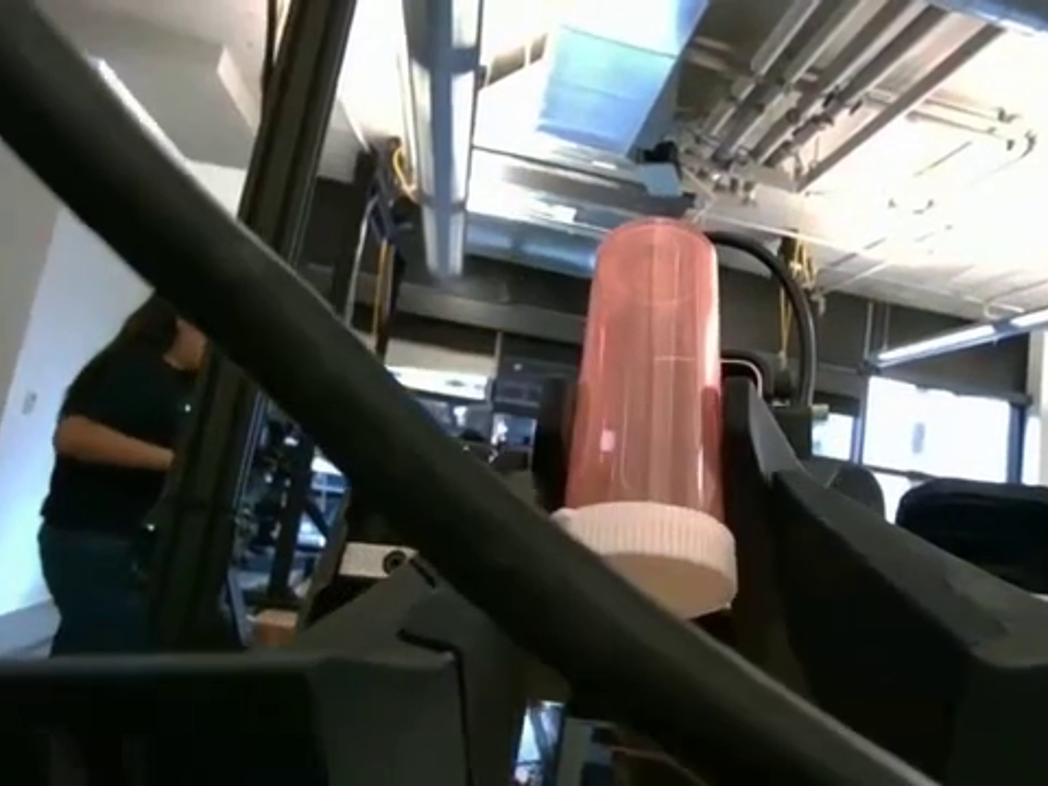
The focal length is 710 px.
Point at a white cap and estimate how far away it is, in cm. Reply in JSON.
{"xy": [662, 542], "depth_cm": 8.8}
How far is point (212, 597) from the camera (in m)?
0.445
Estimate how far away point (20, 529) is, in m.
3.417
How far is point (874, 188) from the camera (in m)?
4.255
